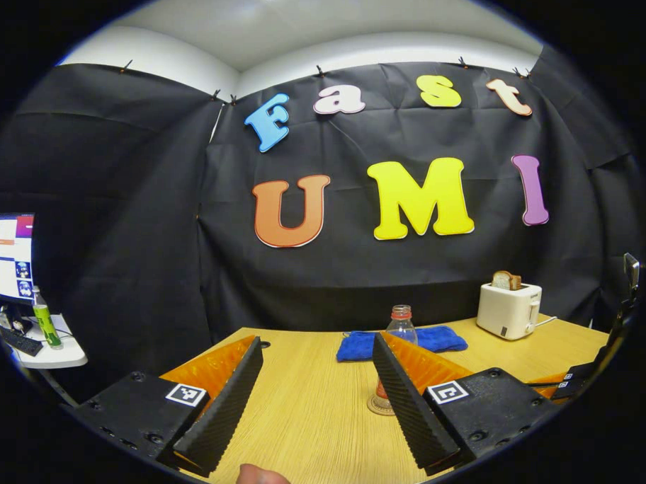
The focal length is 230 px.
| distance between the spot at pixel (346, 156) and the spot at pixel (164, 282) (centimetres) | 83 |
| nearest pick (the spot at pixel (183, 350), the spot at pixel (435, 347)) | spot at pixel (435, 347) |
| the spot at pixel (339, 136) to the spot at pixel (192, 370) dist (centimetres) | 86 |
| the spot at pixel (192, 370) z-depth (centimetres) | 8 |
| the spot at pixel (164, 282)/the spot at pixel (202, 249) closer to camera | spot at pixel (164, 282) |
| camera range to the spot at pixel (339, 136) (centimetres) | 76 |
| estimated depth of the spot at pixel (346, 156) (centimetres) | 74 |
